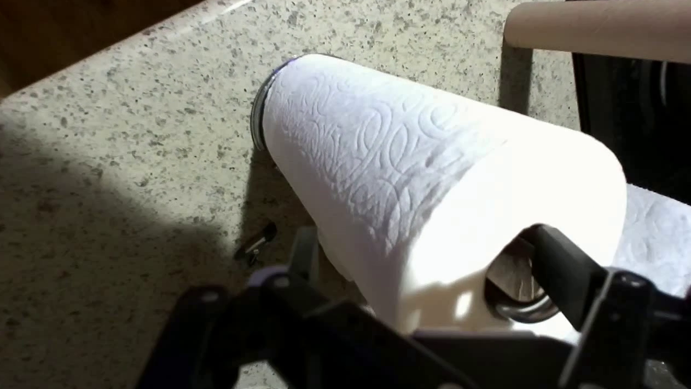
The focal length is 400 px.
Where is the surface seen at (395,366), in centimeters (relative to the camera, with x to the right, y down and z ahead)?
(0.9, 3.2, 7.6)

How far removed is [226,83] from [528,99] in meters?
0.374

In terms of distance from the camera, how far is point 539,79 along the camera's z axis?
51.1cm

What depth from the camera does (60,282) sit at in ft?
1.290

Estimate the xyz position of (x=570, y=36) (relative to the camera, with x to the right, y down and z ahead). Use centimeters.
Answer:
(21.9, -15.3, 39.0)

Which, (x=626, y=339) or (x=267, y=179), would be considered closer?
(x=626, y=339)

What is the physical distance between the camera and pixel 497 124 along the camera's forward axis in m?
0.157

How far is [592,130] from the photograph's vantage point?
1.823 feet

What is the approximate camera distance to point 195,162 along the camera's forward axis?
39.9 cm

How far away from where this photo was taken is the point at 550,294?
146 mm

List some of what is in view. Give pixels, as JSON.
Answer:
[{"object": "stand", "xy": [258, 120]}]

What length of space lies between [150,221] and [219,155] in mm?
95

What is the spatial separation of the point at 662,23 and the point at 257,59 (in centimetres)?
33.9

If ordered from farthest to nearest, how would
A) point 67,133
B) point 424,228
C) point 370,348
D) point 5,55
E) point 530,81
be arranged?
point 5,55, point 530,81, point 67,133, point 424,228, point 370,348

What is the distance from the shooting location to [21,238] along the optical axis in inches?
14.51

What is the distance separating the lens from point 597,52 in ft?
1.233

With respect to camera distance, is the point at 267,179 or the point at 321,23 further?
the point at 267,179

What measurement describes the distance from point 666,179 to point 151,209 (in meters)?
0.707
